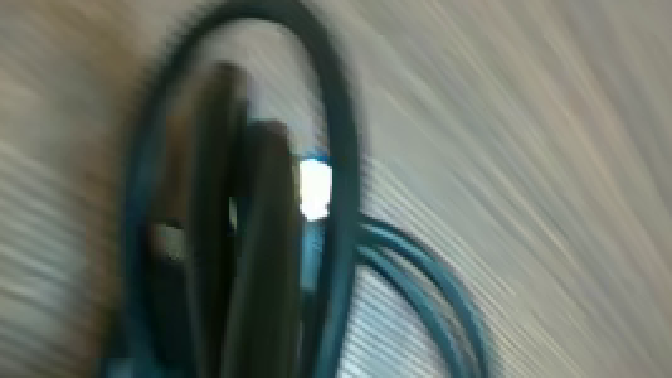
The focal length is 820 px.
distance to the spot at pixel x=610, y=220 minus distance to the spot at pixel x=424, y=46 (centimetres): 9
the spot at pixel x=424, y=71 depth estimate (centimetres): 22
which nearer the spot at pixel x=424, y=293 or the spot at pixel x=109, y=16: spot at pixel x=109, y=16
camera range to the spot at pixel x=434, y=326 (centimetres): 25
